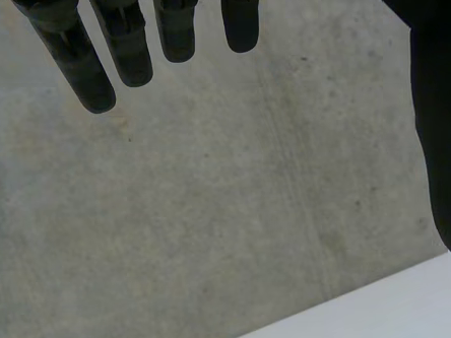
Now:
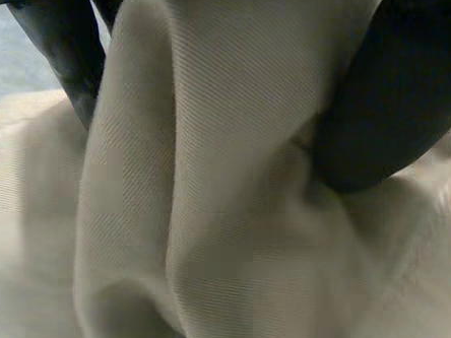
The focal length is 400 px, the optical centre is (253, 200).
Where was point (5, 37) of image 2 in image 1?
[271, 251]
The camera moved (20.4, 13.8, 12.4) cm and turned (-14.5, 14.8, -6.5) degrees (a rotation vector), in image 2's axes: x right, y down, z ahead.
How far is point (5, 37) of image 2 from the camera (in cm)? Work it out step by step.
Same point in image 1: (271, 251)
Lens distortion: small
Corrected for the turn = (271, 251) rotated by (14.5, -14.8, 6.5) degrees = (166, 145)
Shift in x = 166 - 5 = 161 px
Pixels from centre = 166 - 253 = -87 px
Depth = (focal length * move right - pixels from centre * move ahead) / shift = (400 * 20.4 - (-87) * 12.4) / 161 = (8160 - (-1078.8)) / 161 = 9238.8 / 161 = 57.4 cm
